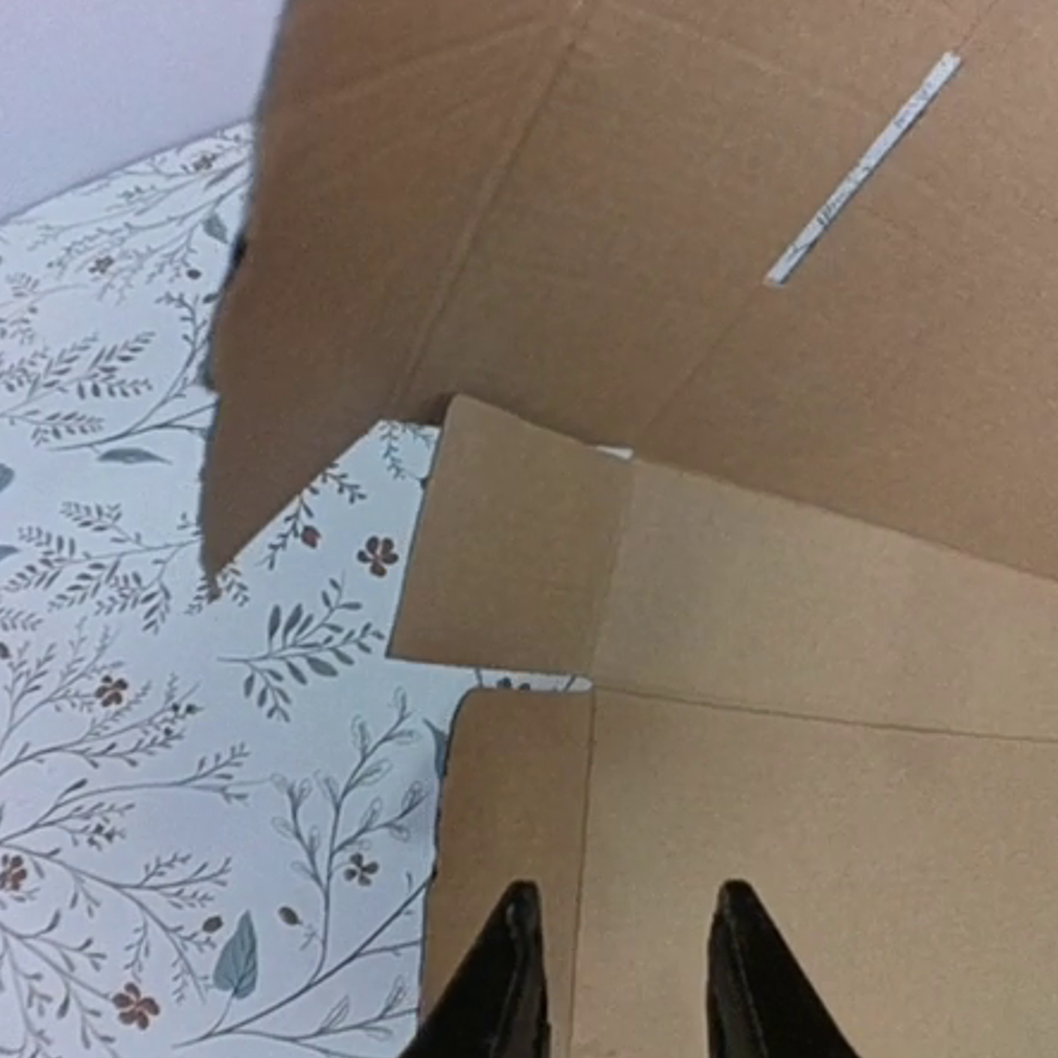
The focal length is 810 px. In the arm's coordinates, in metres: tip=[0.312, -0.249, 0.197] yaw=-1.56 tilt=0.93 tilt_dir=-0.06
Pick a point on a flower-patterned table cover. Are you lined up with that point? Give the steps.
Flower-patterned table cover: pixel (154, 786)
Going straight down, the gripper lands at: (573, 909)
Gap right in the picture ≈ -0.165 m
Gap up in the picture ≈ 0.030 m
Picture right, in the arm's axes = (cos(yaw), sin(yaw)) = (cos(-1.56), sin(-1.56)) = (0.011, -1.000)
Picture up, in the arm's axes = (-sin(yaw), cos(yaw)) = (1.000, 0.011)
Move = gap right × picture right + gap up × picture up = -0.165 × (0.011, -1.000) + 0.030 × (1.000, 0.011) = (0.028, 0.165) m
New position = tip + move = (0.312, -0.249) + (0.028, 0.165) = (0.340, -0.084) m
Length of the move = √(0.028² + 0.165²) = 0.167 m
Lined up (within 0.02 m)? 0.167 ≥ 0.02, so no
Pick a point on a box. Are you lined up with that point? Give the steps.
Box: pixel (982, 249)
Going straight down, the gripper lands at: (573, 909)
Gap right in the picture ≈ 0.074 m
Gap up in the picture ≈ 0.122 m
Picture right, in the arm's axes = (cos(yaw), sin(yaw)) = (cos(-1.56), sin(-1.56)) = (0.011, -1.000)
Picture up, in the arm's axes = (-sin(yaw), cos(yaw)) = (1.000, 0.011)
Move = gap right × picture right + gap up × picture up = 0.074 × (0.011, -1.000) + 0.122 × (1.000, 0.011) = (0.123, -0.073) m
New position = tip + move = (0.312, -0.249) + (0.123, -0.073) = (0.435, -0.322) m
Length of the move = √(0.123² + (-0.073)²) = 0.143 m
Lined up (within 0.02 m)? 0.143 ≥ 0.02, so no
